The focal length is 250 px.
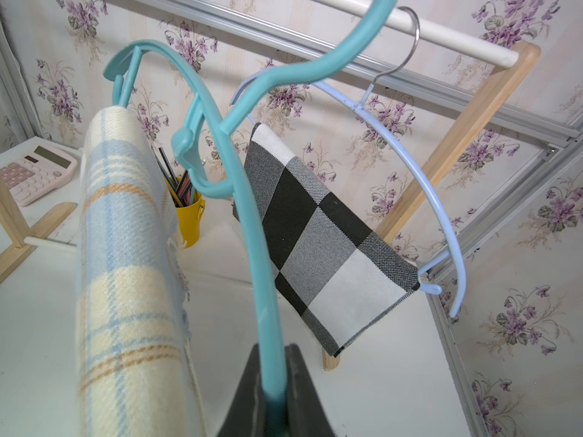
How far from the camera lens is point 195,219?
49.4cm

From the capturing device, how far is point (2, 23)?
19.34 inches

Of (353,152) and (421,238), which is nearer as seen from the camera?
(353,152)

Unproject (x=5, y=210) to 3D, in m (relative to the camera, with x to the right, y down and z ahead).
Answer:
(-0.465, -0.012, 0.358)

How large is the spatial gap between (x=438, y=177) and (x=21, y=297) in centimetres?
63.4

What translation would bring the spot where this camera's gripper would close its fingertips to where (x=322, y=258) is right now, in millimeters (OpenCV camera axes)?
(46, -1, 232)

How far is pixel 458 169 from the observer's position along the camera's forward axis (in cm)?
60.1

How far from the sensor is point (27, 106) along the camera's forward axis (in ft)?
1.91

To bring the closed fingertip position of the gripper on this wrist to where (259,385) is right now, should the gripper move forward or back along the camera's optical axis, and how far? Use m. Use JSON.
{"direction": "back", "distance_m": 0.022}

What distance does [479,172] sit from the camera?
1.965 ft

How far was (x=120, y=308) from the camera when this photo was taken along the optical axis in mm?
106

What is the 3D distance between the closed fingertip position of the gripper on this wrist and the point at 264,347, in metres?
0.03

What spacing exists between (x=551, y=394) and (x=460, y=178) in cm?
40.2

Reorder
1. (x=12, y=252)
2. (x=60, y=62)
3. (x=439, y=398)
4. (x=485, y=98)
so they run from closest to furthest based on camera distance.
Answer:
(x=485, y=98)
(x=12, y=252)
(x=439, y=398)
(x=60, y=62)

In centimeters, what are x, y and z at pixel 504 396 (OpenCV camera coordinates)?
(41.3, 32.7, 52.0)

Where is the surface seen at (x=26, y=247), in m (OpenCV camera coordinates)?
(-0.484, 0.050, 0.405)

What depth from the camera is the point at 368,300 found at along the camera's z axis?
29.0 cm

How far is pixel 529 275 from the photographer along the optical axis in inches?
21.40

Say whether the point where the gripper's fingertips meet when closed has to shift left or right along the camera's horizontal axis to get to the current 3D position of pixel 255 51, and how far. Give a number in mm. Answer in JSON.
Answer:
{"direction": "left", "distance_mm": 69}

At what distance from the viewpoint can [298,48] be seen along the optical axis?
17.72 inches

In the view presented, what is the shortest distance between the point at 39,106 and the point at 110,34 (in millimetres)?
312

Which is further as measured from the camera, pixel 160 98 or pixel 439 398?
pixel 160 98

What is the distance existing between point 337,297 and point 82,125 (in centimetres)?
76.6

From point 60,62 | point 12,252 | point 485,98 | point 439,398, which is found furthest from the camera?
point 60,62

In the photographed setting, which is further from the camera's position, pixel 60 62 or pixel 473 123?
pixel 60 62

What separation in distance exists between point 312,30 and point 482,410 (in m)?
0.79

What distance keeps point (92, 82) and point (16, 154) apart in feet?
0.82
